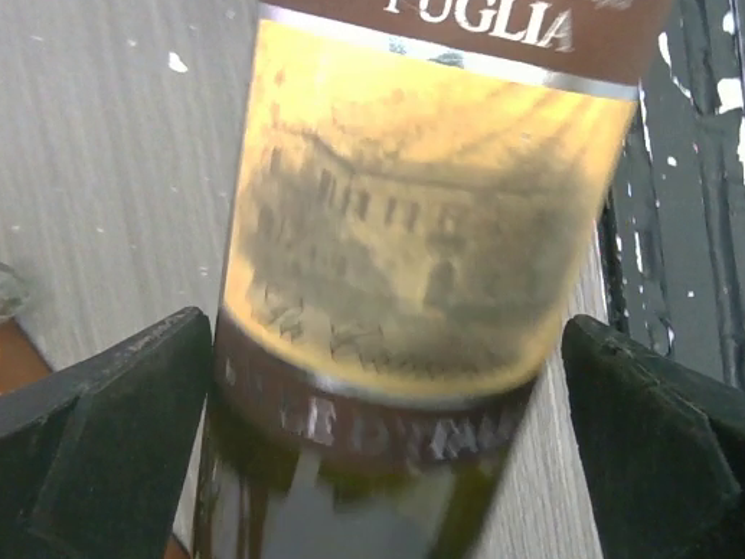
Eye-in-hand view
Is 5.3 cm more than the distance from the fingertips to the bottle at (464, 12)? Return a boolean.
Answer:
false
